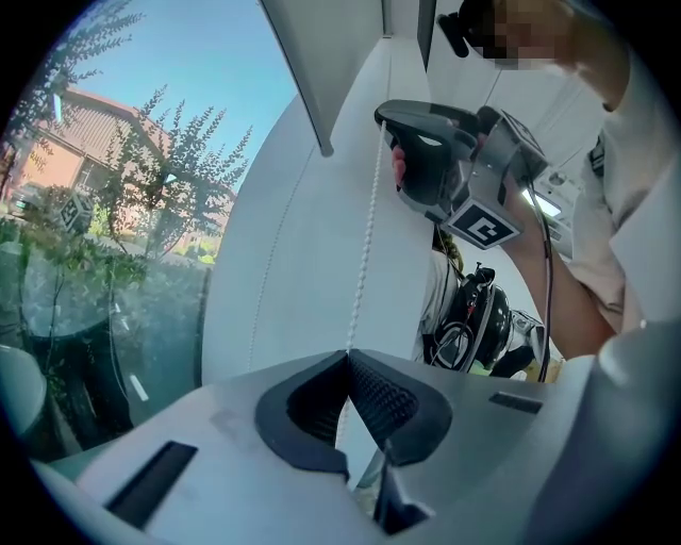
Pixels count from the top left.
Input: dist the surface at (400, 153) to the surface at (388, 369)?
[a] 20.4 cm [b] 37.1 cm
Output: a
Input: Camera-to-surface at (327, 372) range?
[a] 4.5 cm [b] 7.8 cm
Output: b
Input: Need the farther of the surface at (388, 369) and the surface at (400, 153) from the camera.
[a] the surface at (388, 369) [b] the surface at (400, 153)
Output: b
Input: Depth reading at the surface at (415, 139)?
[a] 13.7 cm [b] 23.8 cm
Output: a
